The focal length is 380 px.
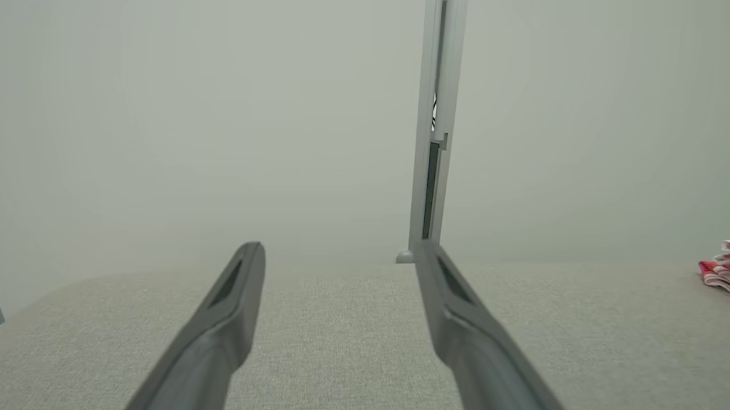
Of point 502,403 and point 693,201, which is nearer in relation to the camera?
point 502,403

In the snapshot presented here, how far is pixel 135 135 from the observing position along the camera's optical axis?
2.443 feet

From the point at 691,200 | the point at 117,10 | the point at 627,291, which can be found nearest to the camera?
the point at 627,291

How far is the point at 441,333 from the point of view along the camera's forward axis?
82 millimetres

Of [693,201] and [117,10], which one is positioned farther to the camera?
[693,201]

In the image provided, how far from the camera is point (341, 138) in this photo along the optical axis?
0.789 metres

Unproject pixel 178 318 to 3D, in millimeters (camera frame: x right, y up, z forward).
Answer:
(-195, -118, 379)

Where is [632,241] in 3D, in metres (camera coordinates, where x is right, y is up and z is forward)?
(0.624, -0.087, 0.896)

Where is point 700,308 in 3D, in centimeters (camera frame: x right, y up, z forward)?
(37.3, -11.5, 41.7)

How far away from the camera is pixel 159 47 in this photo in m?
0.700

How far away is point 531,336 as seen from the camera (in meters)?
0.356

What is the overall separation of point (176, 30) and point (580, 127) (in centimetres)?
82.0

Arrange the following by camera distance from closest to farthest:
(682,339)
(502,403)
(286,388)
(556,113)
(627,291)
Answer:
(502,403) → (286,388) → (682,339) → (627,291) → (556,113)

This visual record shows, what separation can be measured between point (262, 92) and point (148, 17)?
0.239 metres

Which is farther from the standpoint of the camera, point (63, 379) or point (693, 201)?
point (693, 201)

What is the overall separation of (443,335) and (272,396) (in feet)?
0.806

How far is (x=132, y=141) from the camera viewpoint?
0.748 m

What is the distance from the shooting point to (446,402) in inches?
10.92

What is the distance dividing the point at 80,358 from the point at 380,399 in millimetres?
271

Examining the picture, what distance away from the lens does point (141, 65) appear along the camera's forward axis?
70.6cm

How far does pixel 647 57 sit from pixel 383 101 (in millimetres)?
529

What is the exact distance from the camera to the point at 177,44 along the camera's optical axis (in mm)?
702

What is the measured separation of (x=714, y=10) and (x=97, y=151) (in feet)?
4.101
